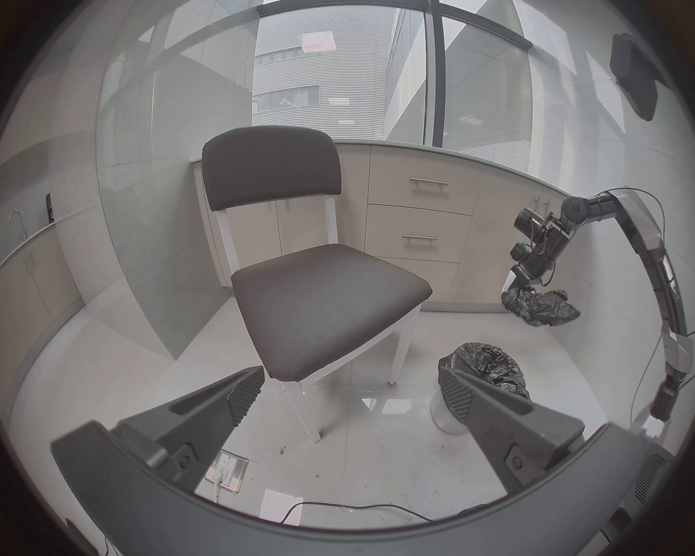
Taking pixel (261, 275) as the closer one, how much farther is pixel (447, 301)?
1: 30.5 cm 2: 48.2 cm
2

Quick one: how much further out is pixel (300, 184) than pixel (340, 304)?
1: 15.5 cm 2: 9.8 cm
1

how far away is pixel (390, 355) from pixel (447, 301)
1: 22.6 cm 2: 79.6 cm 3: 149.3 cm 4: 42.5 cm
4

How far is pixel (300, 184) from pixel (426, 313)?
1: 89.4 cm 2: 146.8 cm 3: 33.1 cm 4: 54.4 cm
1

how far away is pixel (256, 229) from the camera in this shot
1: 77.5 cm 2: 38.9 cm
1

